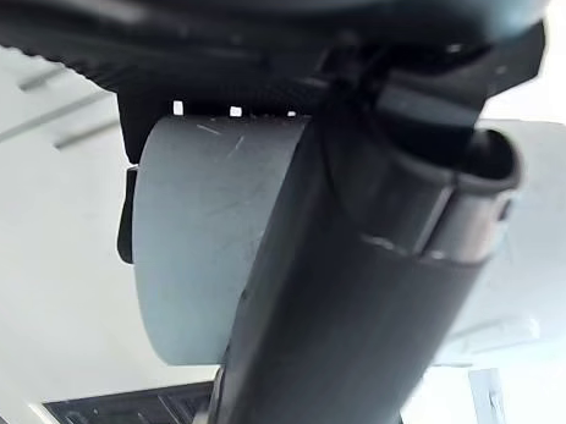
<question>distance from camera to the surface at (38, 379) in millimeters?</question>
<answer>around 668 mm</answer>
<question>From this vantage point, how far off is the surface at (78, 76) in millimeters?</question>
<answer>around 375 mm</answer>
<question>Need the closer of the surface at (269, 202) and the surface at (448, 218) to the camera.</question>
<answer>the surface at (448, 218)</answer>
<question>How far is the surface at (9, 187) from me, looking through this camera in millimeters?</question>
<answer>around 464 mm</answer>
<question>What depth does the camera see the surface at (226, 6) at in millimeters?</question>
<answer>around 44 mm</answer>
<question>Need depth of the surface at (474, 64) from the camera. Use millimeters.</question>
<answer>around 54 mm</answer>
